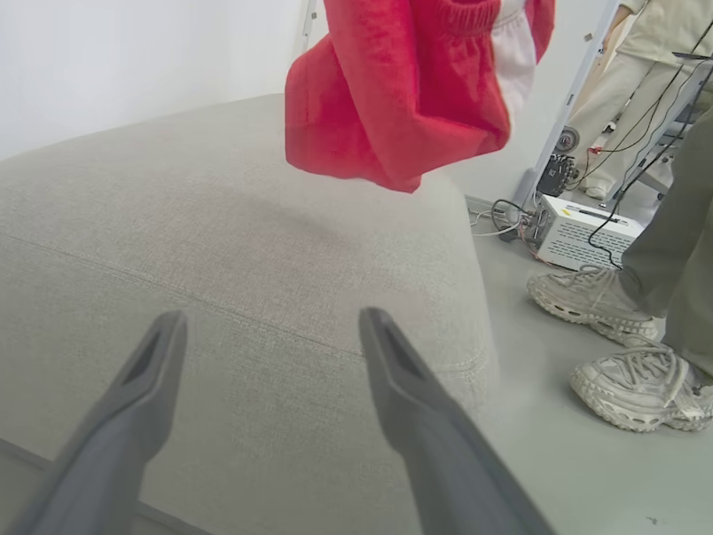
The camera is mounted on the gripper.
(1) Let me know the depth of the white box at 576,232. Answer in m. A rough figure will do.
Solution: 1.42 metres.
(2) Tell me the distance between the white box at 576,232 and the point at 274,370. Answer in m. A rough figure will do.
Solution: 1.34 metres.
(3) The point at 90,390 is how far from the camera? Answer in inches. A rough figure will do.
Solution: 13 inches.
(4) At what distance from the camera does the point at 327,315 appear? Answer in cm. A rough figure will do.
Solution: 32 centimetres.
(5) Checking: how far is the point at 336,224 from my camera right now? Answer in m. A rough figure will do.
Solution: 0.41 metres.
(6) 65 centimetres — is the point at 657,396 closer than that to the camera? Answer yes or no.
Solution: No.
